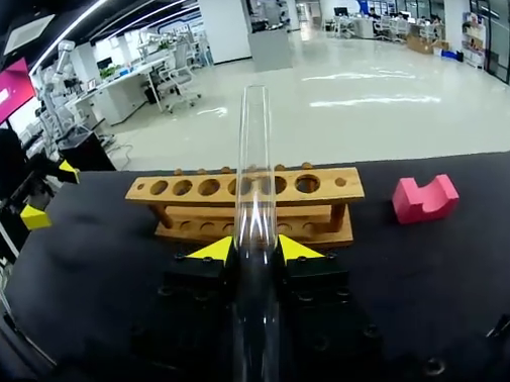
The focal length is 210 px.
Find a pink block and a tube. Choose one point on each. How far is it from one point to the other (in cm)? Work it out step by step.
Pink block: at (432, 202), depth ≈ 19.3 cm
Tube: at (256, 309), depth ≈ 8.4 cm
Gap across the image ≈ 21.0 cm
Depth gap = 19.3 - 8.4 = 10.9 cm
Distance = √(gap across the image² + depth gap²) = √(21.0² + 10.9²) = 23.7 cm
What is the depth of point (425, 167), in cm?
26.5
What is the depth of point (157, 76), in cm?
295.2
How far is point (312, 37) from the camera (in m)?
5.00
